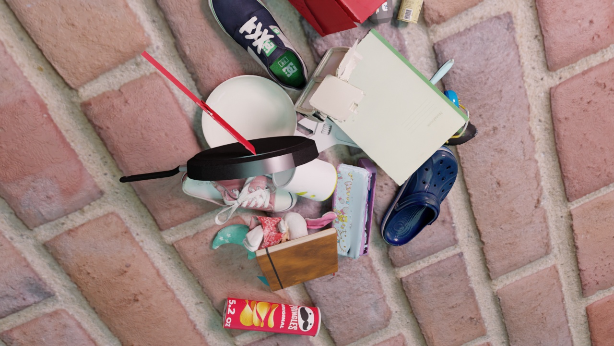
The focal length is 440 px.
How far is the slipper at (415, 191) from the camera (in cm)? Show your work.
Edges: (383, 238), (457, 163)
Actual span across the line of sight: about 23.1 cm
Apparent span = sqrt((457 - 383)^2 + (238 - 163)^2) = 105 px
Distance from the camera = focal length * actual span / apparent span = 440 * 23.1 / 105 = 96.8 cm
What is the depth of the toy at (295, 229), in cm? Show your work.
Edges: (243, 240), (334, 212)
Actual span across the line of sight: about 19.8 cm
Apparent span = sqrt((334 - 243)^2 + (240 - 212)^2) = 95 px
Distance from the camera = focal length * actual span / apparent span = 440 * 19.8 / 95 = 91.7 cm
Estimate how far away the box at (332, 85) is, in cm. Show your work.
Edges: (358, 39), (311, 119)
Actual span across the line of sight: about 16.1 cm
Apparent span = sqrt((358 - 311)^2 + (119 - 39)^2) = 93 px
Distance from the camera = focal length * actual span / apparent span = 440 * 16.1 / 93 = 76.2 cm
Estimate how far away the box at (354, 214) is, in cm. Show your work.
Edges: (360, 158), (350, 257)
Actual span across the line of sight: about 21.3 cm
Apparent span = sqrt((360 - 350)^2 + (257 - 158)^2) = 100 px
Distance from the camera = focal length * actual span / apparent span = 440 * 21.3 / 100 = 93.7 cm
